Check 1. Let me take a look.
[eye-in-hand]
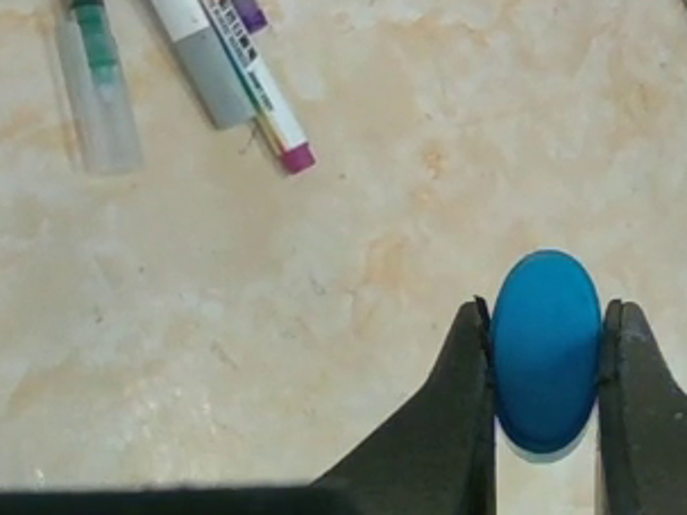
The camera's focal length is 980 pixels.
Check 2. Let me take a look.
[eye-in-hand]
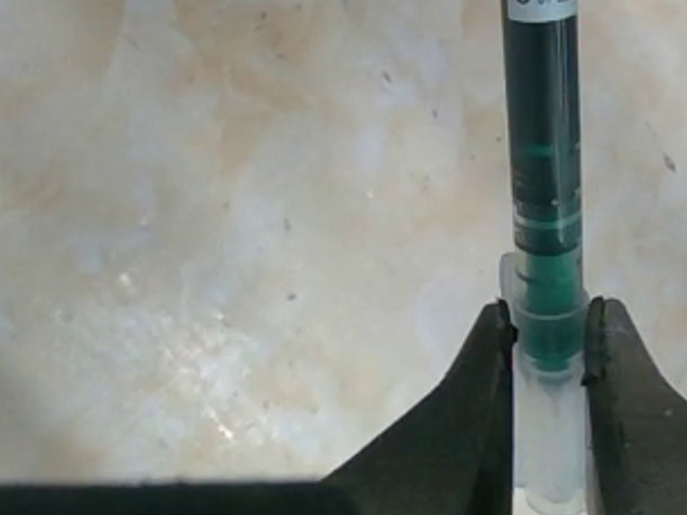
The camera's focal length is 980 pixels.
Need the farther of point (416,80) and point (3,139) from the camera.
Point (416,80), I'd say.
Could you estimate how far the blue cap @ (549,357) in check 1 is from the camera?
Approximately 124 millimeters.
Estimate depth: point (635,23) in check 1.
That's 449 millimeters.
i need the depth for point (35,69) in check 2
Estimated at 233 millimeters.
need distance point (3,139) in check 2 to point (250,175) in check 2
approx 57 millimeters
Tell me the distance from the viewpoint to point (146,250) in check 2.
That's 242 millimeters.
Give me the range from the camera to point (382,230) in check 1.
About 344 millimeters from the camera.
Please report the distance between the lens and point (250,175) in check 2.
The camera is 257 millimeters from point (250,175) in check 2.
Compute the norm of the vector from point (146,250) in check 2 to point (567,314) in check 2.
Roughly 129 millimeters in a straight line.
